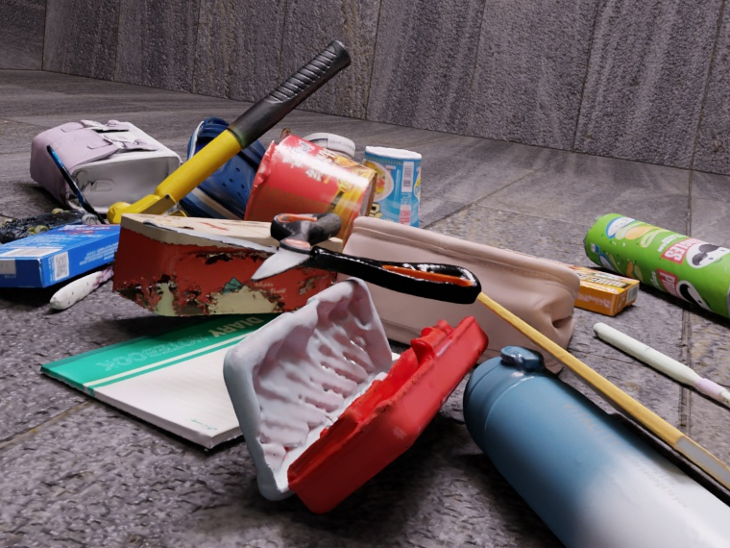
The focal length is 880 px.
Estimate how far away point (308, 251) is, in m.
0.586
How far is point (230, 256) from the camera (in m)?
0.651
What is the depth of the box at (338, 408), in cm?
50.6
